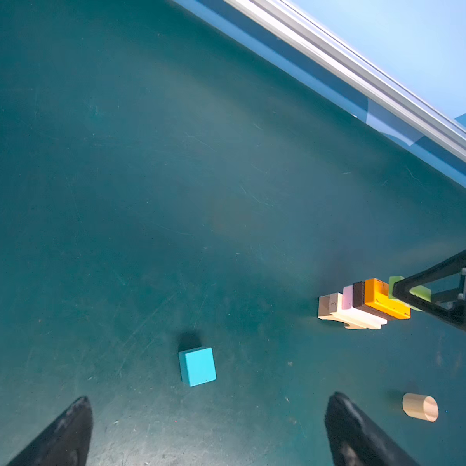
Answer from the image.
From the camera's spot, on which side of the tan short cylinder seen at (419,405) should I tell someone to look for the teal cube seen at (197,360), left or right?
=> Left.
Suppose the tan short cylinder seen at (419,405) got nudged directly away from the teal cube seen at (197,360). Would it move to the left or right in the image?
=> Right.
